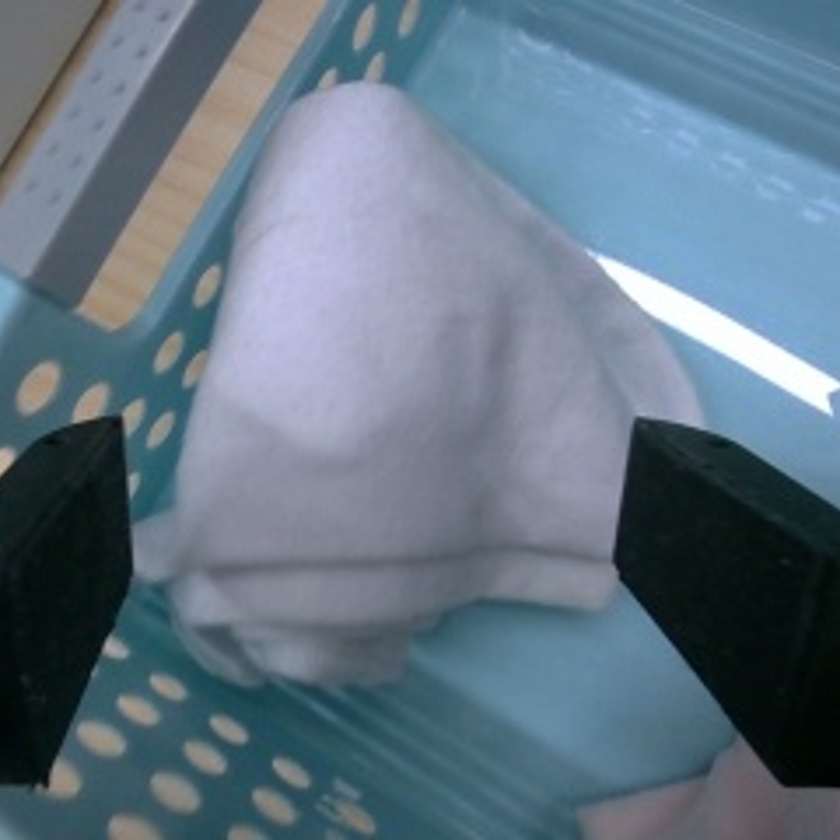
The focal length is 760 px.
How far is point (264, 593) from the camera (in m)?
0.113
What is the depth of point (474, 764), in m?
0.165
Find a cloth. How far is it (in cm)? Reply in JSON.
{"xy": [442, 362], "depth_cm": 12.2}
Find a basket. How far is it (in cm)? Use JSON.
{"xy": [789, 152], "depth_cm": 16.9}
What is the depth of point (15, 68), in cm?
18.4
